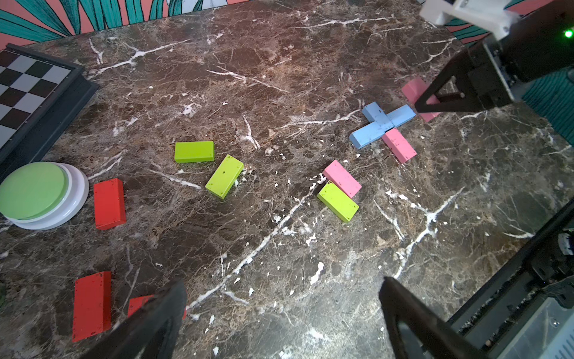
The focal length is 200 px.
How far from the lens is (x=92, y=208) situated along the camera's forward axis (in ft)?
0.927

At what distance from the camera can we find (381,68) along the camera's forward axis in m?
0.465

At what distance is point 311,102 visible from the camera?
1.319 feet

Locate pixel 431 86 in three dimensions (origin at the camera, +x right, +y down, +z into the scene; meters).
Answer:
(0.191, -0.104, 0.256)

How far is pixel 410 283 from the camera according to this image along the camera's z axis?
0.297 metres

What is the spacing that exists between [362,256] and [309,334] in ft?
0.409

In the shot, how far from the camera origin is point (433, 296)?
29.3 centimetres

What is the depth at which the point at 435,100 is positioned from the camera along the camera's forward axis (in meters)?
0.270

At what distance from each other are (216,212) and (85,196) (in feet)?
0.595

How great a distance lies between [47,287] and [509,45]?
0.560 metres

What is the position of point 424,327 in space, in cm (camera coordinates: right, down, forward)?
(4.8, 4.8, 6.7)

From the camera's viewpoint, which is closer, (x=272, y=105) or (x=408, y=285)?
(x=408, y=285)

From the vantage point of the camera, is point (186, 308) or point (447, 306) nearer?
point (186, 308)

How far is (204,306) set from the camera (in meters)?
0.256

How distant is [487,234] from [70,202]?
0.636 metres

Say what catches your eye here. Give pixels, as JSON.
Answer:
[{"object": "round green-topped white button", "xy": [33, 192]}]

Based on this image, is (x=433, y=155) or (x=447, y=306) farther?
(x=433, y=155)

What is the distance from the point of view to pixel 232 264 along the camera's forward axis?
278 mm
